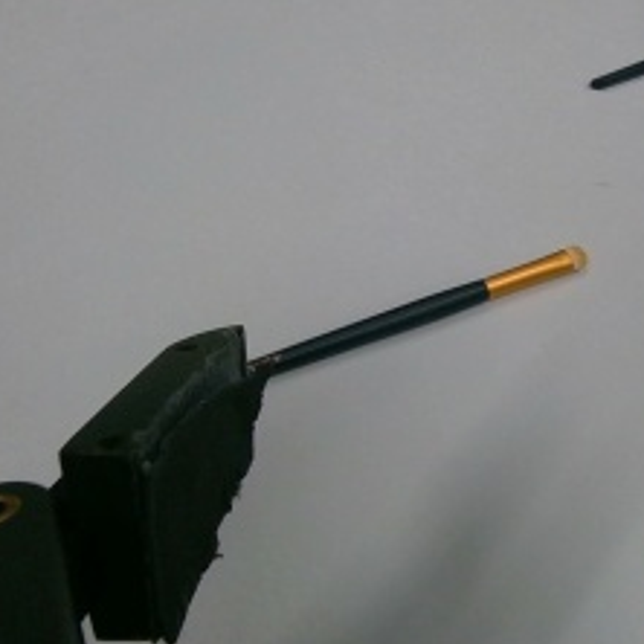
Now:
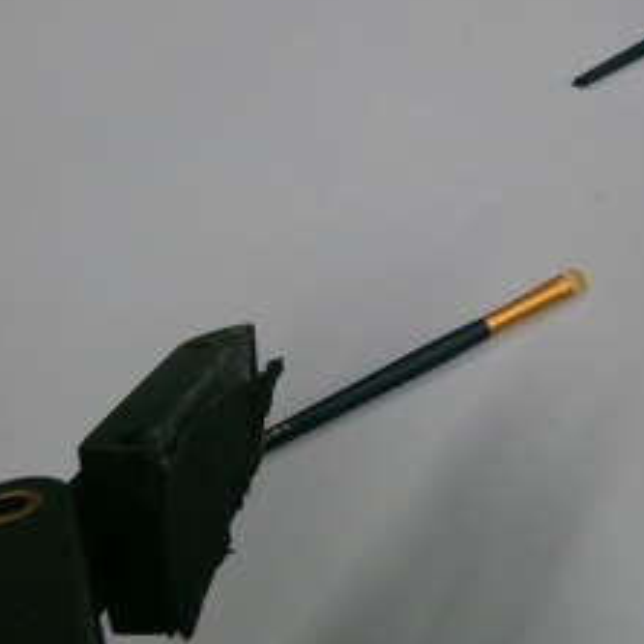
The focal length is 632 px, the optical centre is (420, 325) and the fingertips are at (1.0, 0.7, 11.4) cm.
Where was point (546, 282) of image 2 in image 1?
[548, 255]
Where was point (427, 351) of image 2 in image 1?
[425, 304]
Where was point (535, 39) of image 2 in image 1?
[555, 42]
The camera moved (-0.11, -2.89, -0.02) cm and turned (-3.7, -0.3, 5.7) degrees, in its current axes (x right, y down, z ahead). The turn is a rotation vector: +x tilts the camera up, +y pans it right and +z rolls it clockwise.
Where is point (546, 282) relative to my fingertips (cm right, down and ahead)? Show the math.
Same point in image 1: (548, 255)
Lens distortion: small
Corrected for the turn = (548, 255) rotated by (3.7, 0.3, -5.7) degrees = (543, 201)
Disparity in y = 201 - 282 = -81 px
Pixels from centre = 201 - 325 = -124 px
Depth = (focal length × move down - pixels from centre × move ahead) / disparity = (632 × (-2.89) - (-124) × (-0.02)) / (-81) = (-1826.48 - 2.48) / (-81) = -1828.96 / (-81) = 22.6 cm
Right of the camera = (x - centre x) × depth / focal length = (546 - 420) × 22.6 / 632 = 4.5 cm
Down from the camera = (y - centre y) × depth / focal length = (282 - 325) × 22.6 / 632 = -1.5 cm
Offset = (right, down, depth) - fingertips = (4.5, -1.5, 22.6) - (1.0, 0.7, 11.4) = (3.5, -2.2, 11.2) cm
Between the fingers? no
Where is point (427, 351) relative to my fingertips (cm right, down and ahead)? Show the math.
Same point in image 1: (425, 304)
Lens distortion: small
Corrected for the turn = (425, 304) rotated by (3.7, 0.3, -5.7) degrees = (424, 263)
Disparity in y = 263 - 351 = -88 px
Pixels from centre = 263 - 325 = -62 px
Depth = (focal length × move down - pixels from centre × move ahead) / disparity = (632 × (-2.89) - (-62) × (-0.02)) / (-88) = (-1826.48 - 1.24) / (-88) = -1827.72 / (-88) = 20.8 cm
Right of the camera = (x - centre x) × depth / focal length = (427 - 420) × 20.8 / 632 = 0.2 cm
Down from the camera = (y - centre y) × depth / focal length = (351 - 325) × 20.8 / 632 = 0.9 cm
Offset = (right, down, depth) - fingertips = (0.2, 0.9, 20.8) - (1.0, 0.7, 11.4) = (-0.8, 0.2, 9.4) cm
Between the fingers? no
